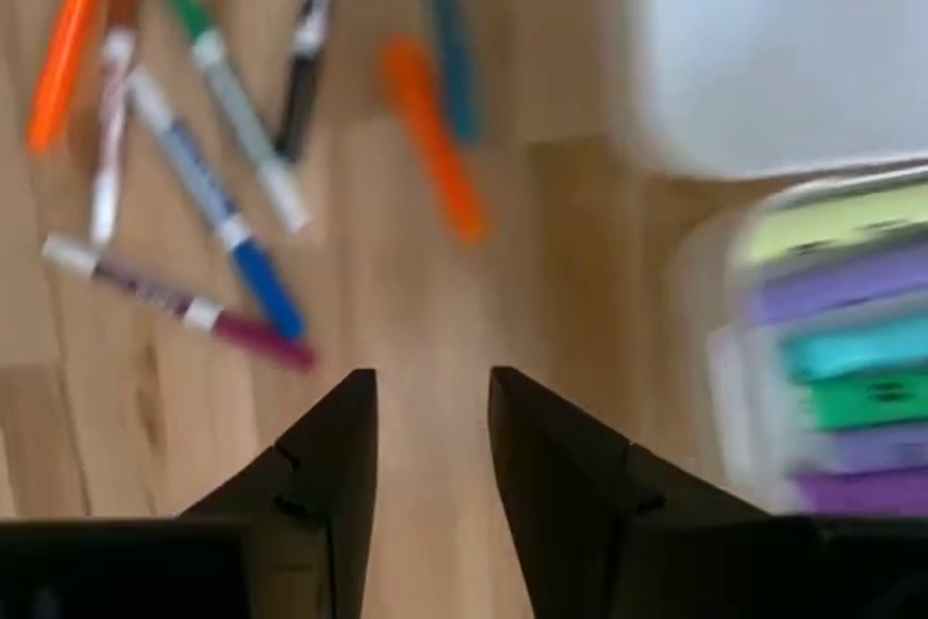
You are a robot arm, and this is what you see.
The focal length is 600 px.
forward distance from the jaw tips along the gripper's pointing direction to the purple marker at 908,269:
10.5 centimetres
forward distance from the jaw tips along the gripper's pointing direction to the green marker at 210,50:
17.8 centimetres
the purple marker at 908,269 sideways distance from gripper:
right by 17.7 centimetres
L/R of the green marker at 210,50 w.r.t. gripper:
left
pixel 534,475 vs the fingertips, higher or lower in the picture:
lower
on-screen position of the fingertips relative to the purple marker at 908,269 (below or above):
below
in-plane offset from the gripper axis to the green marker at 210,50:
left by 8.4 centimetres, up by 6.2 centimetres
